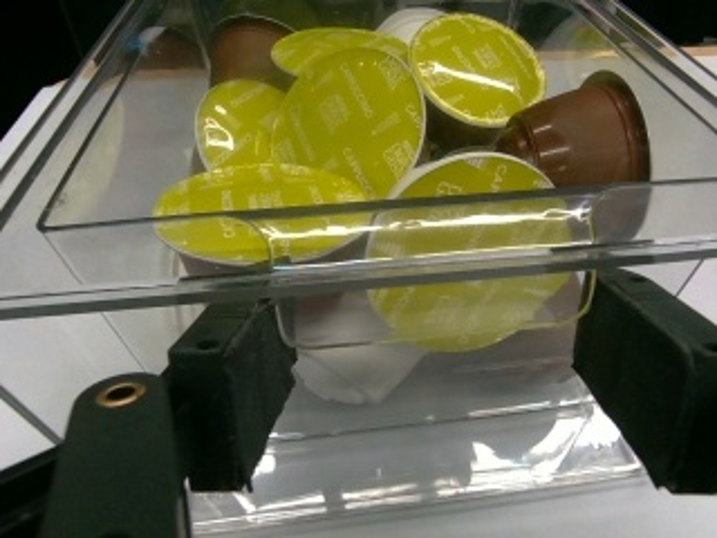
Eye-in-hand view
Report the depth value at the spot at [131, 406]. 6.7 centimetres
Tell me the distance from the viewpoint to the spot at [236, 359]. 7.5 centimetres
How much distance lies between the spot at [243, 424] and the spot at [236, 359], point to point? 1.2 centimetres
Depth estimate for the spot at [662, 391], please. 7.4 centimetres
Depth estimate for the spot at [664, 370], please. 7.4 centimetres
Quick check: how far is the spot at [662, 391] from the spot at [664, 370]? 0.3 centimetres
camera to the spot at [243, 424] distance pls 7.8 centimetres
